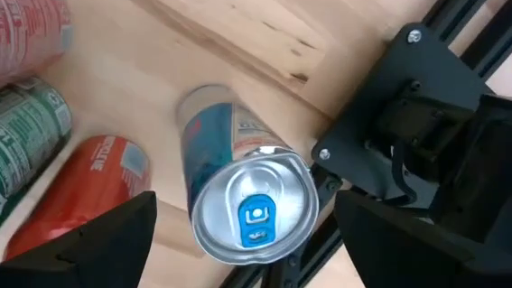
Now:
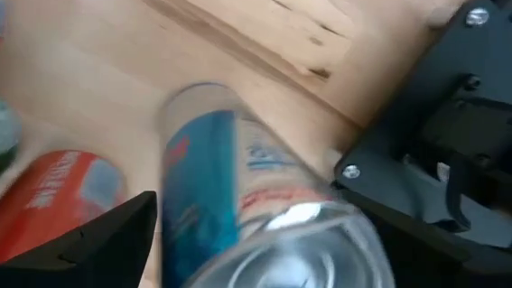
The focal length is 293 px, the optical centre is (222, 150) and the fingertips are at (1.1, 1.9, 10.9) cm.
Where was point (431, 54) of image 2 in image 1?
[381, 63]
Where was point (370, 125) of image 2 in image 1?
[338, 117]
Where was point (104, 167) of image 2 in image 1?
[135, 148]
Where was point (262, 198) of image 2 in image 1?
[244, 144]
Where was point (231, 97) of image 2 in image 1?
[231, 94]
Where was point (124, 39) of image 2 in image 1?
[150, 51]
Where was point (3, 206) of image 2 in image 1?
[70, 169]
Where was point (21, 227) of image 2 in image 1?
[87, 182]
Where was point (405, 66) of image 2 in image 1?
[365, 71]
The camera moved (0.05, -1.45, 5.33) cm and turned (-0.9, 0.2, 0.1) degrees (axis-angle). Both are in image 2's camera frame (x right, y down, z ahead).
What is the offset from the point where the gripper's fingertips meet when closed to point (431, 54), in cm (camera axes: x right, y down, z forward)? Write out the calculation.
Match in image 1: (381, 63)
Lens distortion: small
Without the rotation = (381, 63) rotated by (0.9, -0.2, -0.1) degrees = (380, 58)
Parallax in x = 380 - 431 = -51 px
Pixels from centre = 380 - 222 = 158 px
Depth = (focal length × move right - pixels from centre × move ahead) / parallax = (293 × 0.05 - 158 × 5.33) / (-51) = (14.65 - 842.14) / (-51) = -827.49 / (-51) = 16.2 cm
Right of the camera ≈ 11.7 cm
Down from the camera ≈ -5.4 cm
Offset = (right, down, depth) - fingertips = (11.7, -5.4, 16.2) - (1.1, 1.9, 10.9) = (10.6, -7.3, 5.3) cm
Between the fingers? no
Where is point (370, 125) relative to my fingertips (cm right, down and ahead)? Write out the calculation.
Match in image 1: (338, 117)
Lens distortion: small
Without the rotation = (338, 117) rotated by (0.9, -0.2, -0.1) degrees = (337, 112)
Parallax in x = 337 - 370 = -33 px
Pixels from centre = 337 - 222 = 115 px
Depth = (focal length × move right - pixels from centre × move ahead) / parallax = (293 × 0.05 - 115 × 5.33) / (-33) = (14.65 - 612.95) / (-33) = -598.3 / (-33) = 18.1 cm
Right of the camera = (x - centre x) × depth / focal length = (370 - 222) × 18.1 / 293 = 9.1 cm
Down from the camera = (y - centre y) × depth / focal length = (125 - 150) × 18.1 / 293 = -1.5 cm
Offset = (right, down, depth) - fingertips = (9.1, -1.5, 18.1) - (1.1, 1.9, 10.9) = (8.0, -3.4, 7.2) cm
Between the fingers? no
